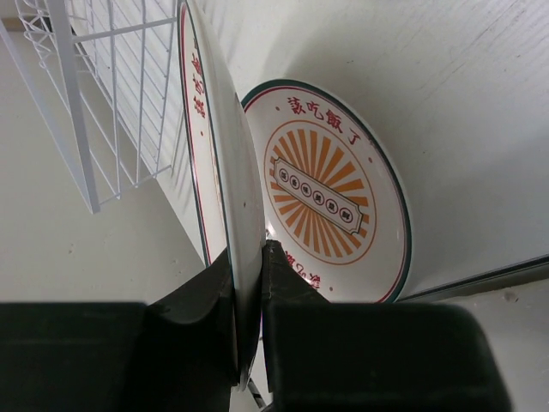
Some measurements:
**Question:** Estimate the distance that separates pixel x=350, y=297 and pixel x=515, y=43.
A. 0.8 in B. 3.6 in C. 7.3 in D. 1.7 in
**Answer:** C

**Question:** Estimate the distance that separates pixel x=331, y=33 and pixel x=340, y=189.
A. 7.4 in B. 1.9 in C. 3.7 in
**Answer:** C

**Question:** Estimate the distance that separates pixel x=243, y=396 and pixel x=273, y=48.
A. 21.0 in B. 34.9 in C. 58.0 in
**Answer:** A

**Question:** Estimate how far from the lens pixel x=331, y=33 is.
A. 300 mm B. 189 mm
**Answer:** B

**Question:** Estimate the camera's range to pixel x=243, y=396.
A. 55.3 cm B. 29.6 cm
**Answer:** A

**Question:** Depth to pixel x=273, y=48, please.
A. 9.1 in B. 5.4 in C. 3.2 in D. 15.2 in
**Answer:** A

